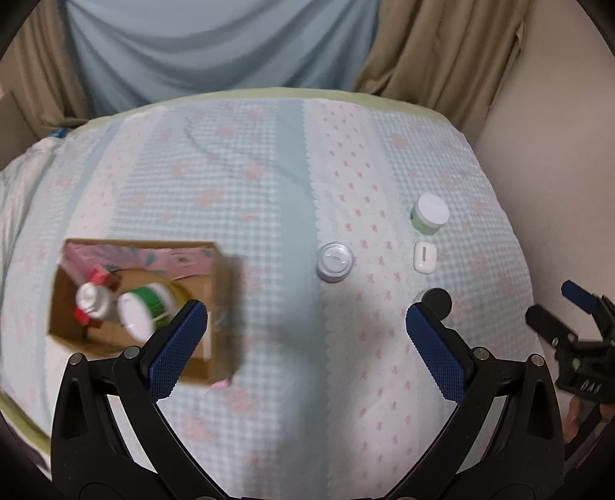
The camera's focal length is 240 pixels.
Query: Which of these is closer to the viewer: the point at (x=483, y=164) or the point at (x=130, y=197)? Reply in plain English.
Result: Of the point at (x=483, y=164) and the point at (x=130, y=197), nearest the camera position is the point at (x=130, y=197).
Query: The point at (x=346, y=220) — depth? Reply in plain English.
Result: The camera sees the point at (x=346, y=220) at a depth of 39.6 cm.
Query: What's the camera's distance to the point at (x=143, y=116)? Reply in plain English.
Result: The distance from the camera to the point at (x=143, y=116) is 51.7 cm.
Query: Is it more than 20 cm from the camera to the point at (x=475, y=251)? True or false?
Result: True
